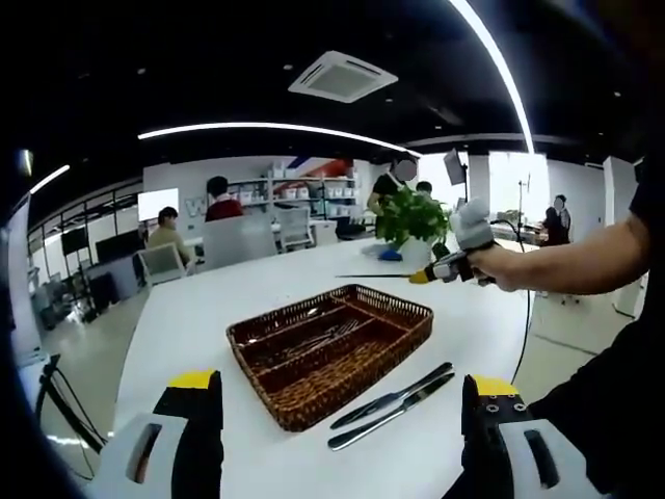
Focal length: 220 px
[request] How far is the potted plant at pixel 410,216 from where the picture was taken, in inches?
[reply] 32.0 inches
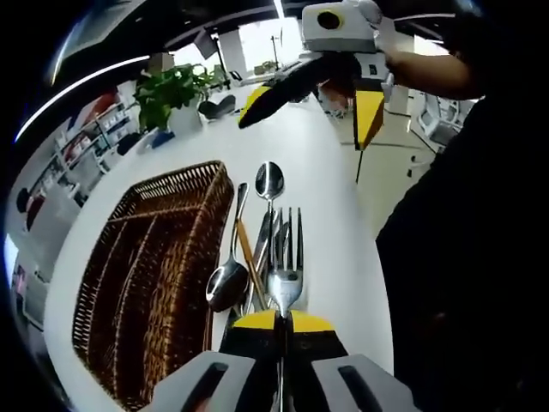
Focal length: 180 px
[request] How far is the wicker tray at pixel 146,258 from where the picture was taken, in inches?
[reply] 6.8 inches
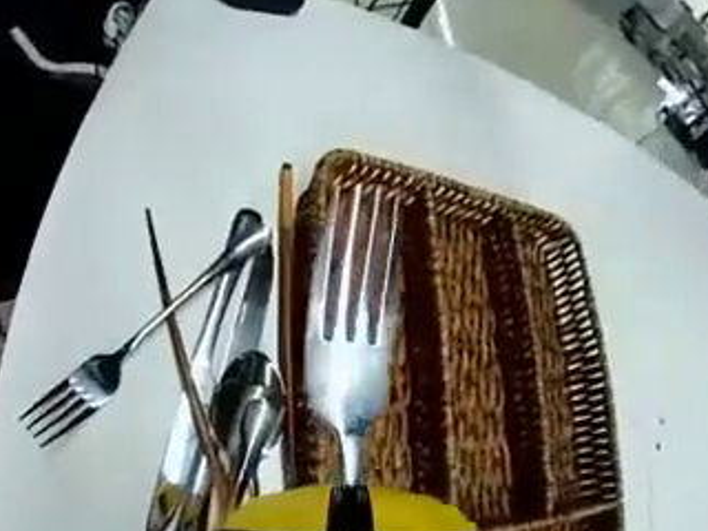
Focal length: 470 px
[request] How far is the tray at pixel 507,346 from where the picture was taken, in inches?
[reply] 13.7 inches
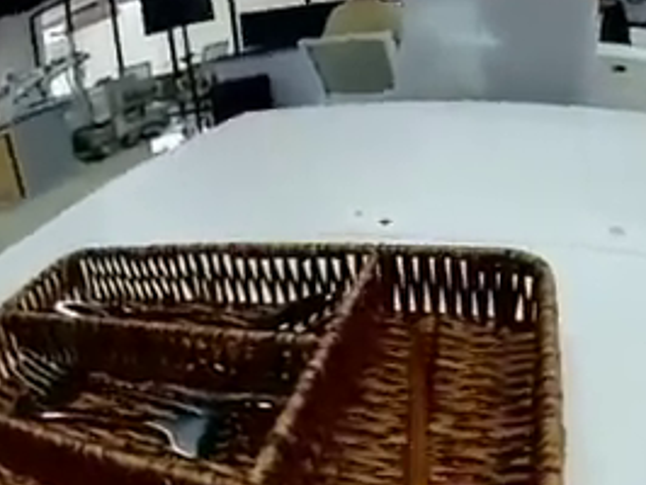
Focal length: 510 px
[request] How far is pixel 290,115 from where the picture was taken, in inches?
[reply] 40.3 inches
